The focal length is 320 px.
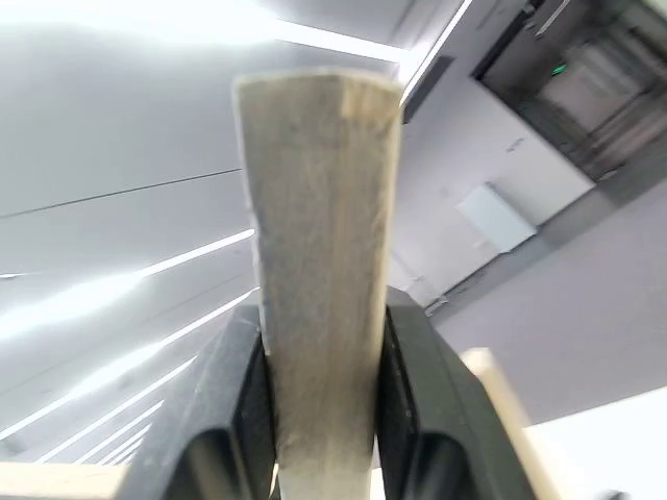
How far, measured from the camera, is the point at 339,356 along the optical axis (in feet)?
0.217

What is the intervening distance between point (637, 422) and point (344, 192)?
485 mm

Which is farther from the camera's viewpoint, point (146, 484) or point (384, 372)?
point (384, 372)

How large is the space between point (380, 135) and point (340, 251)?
0.072 ft

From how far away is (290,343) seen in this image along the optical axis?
6.5 cm

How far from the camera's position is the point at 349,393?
0.227 feet

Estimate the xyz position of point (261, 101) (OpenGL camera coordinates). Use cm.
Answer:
(-1.2, 2.8, -5.3)

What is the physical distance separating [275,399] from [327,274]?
3.2 cm

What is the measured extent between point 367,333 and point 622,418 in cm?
48.0

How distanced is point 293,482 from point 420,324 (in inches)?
2.03

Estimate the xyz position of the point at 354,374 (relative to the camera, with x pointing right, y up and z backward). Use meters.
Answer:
(0.005, -0.023, -0.067)

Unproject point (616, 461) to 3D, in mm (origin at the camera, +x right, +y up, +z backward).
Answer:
(301, -205, -328)

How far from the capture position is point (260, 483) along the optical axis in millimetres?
63

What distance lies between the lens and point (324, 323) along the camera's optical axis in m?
0.064

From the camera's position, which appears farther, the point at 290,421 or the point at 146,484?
the point at 290,421

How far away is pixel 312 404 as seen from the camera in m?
0.070

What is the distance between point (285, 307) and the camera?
0.063m

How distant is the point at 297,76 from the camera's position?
0.168ft

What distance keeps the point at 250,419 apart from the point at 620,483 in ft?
1.420

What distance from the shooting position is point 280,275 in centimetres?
6.1
